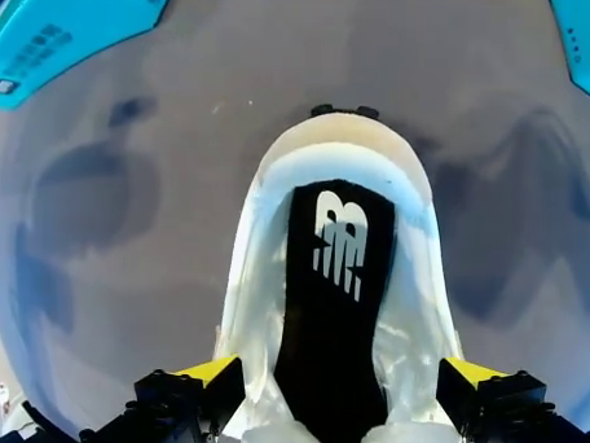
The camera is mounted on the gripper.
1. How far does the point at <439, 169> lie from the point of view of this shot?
I'd estimate 17.2 cm.
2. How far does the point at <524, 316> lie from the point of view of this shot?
I'd estimate 17.0 cm.
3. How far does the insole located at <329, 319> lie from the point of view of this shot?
I'd estimate 14.7 cm.
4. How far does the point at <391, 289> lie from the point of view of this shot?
I'd estimate 13.5 cm.
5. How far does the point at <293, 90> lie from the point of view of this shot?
I'd estimate 18.0 cm.
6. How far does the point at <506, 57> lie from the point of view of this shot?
I'd estimate 15.1 cm.
